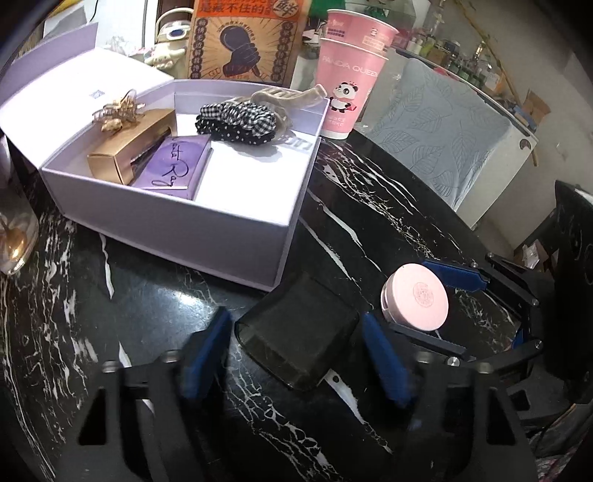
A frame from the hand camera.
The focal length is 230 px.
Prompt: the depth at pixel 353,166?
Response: ~24.4 centimetres.

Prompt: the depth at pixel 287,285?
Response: ~10.7 centimetres.

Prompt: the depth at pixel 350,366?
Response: ~11.9 centimetres.

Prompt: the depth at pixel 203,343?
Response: ~8.3 centimetres.

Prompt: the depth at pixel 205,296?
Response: ~12.7 centimetres.

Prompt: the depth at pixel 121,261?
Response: ~12.6 centimetres.

